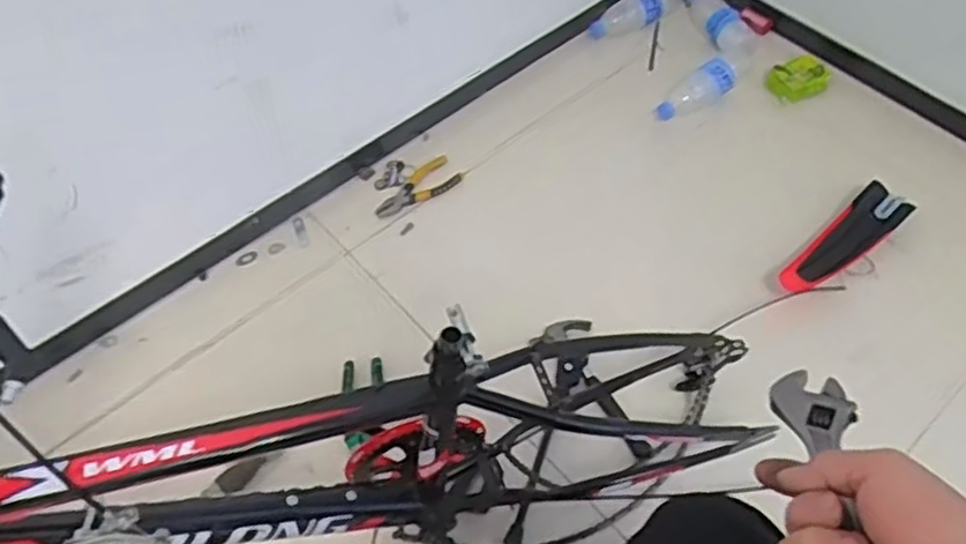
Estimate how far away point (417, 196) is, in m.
1.32
